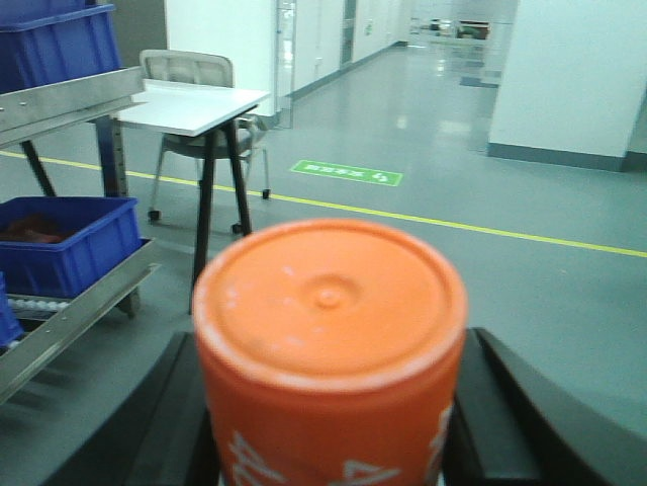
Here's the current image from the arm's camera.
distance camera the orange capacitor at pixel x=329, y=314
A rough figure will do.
The orange capacitor at pixel x=329, y=314 sits about 8 cm away.
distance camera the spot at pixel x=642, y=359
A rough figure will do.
The spot at pixel x=642, y=359 sits about 169 cm away.
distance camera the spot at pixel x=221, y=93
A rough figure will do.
The spot at pixel x=221, y=93 sits about 201 cm away.
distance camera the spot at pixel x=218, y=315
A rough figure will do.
The spot at pixel x=218, y=315 sits about 8 cm away.
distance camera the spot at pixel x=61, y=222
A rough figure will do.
The spot at pixel x=61, y=222 sits about 156 cm away.
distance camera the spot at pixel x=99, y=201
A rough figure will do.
The spot at pixel x=99, y=201 sits about 151 cm away.
